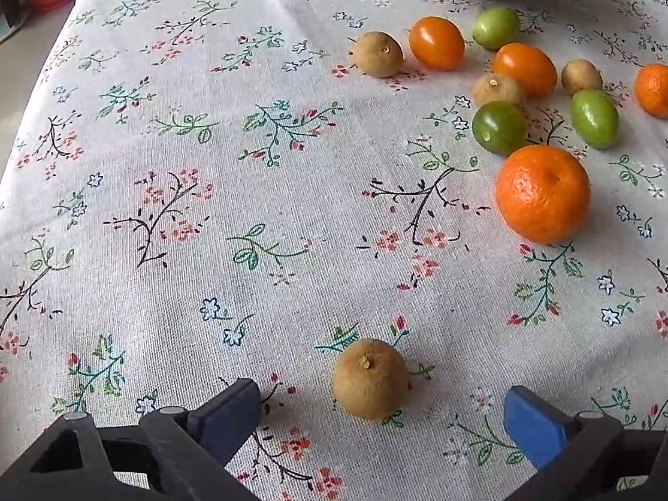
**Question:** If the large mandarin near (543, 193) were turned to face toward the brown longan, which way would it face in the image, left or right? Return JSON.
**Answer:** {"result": "left"}

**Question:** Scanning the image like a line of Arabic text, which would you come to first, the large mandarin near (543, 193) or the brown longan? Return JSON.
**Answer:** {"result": "the large mandarin"}

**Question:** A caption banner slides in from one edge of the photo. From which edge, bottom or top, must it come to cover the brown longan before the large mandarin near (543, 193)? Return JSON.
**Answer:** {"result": "bottom"}

